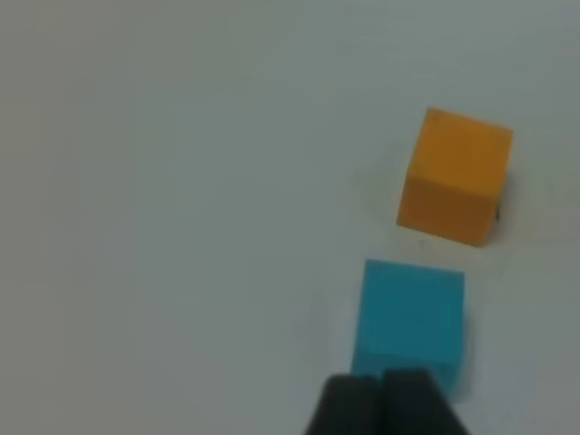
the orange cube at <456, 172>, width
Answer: roughly 3.9 cm
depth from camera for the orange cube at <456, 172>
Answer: 40.1 cm or so.
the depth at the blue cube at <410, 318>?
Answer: 35.8 cm from the camera.
